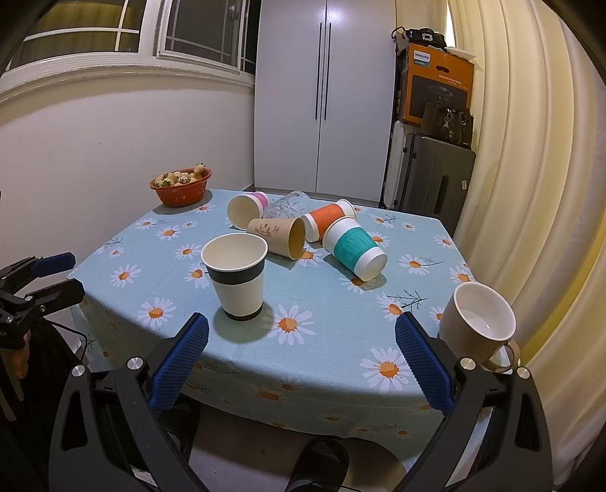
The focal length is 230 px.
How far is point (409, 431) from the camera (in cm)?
24.4
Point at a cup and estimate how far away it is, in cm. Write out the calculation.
Pixel: (234, 258)
Edges: (208, 273), (263, 278)
Size in pixels = sqrt((263 - 208)^2 + (278 - 273)^2) = 55 px
Actual size: about 6.0 cm
Depth = focal length * actual size / size in pixels = 230 * 6.0 / 55 = 25.1 cm
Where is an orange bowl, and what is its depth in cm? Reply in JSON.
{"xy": [188, 193], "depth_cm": 55.0}
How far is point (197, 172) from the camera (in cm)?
60.8
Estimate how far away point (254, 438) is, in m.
0.444
